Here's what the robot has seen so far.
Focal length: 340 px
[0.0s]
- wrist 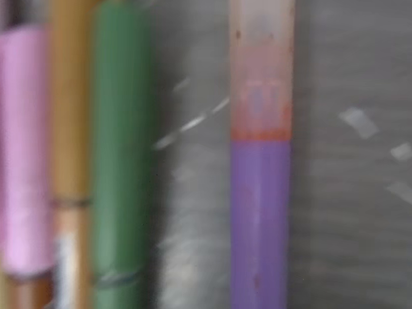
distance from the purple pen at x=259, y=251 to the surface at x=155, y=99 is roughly 1.9 inches
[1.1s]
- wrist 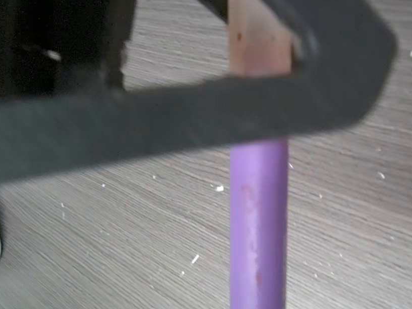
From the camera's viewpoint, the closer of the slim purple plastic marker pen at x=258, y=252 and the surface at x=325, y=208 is the slim purple plastic marker pen at x=258, y=252.
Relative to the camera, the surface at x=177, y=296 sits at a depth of 10.9 inches.
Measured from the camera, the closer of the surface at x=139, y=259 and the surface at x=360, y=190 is the surface at x=360, y=190.
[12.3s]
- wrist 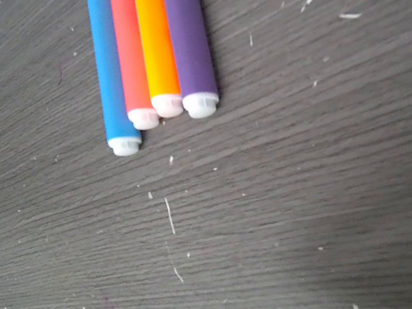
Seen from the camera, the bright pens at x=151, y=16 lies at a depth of 6.3 inches.
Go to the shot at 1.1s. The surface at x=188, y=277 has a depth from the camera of 10.8 inches.
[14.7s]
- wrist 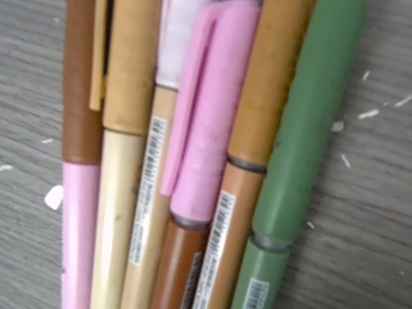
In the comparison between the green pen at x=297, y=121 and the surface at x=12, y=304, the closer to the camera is the green pen at x=297, y=121.
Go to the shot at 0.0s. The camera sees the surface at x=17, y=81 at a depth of 3.6 inches.
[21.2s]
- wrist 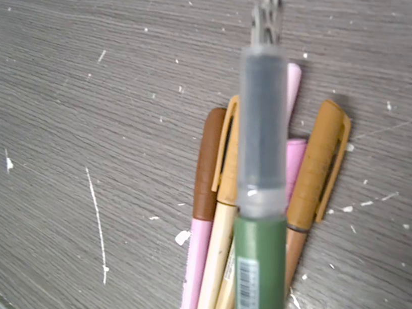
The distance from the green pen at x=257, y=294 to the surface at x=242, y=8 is 6.7 inches.
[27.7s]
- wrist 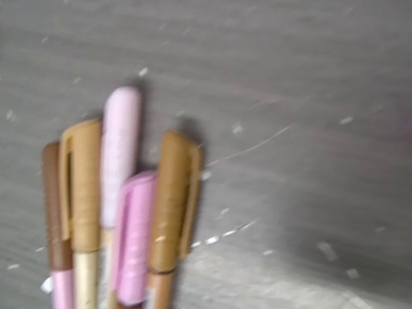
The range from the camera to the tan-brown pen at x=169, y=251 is 5.9 inches.
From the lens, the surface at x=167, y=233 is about 5.9 inches away.
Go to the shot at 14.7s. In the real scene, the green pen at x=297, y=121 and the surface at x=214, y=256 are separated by 1.7 inches, point to point.
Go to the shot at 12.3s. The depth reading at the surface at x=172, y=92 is 6.0 inches.
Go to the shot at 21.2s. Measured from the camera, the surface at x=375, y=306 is 5.5 inches away.
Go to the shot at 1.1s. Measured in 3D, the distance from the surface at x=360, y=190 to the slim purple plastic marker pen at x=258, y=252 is 5.9 inches.
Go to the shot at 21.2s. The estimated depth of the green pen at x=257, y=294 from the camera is 2.7 inches.
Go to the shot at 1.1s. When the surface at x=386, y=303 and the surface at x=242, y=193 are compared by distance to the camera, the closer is the surface at x=242, y=193.
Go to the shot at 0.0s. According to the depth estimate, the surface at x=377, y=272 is 3.3 inches from the camera.
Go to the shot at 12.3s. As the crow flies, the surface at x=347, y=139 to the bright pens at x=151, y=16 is 3.9 inches.
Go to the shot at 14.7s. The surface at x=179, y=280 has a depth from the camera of 4.0 inches.
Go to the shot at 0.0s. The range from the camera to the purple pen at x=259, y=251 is 3.1 inches.
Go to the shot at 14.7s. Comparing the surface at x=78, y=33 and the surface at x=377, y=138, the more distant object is the surface at x=78, y=33.
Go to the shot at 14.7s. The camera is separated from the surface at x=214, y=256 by 3.7 inches.
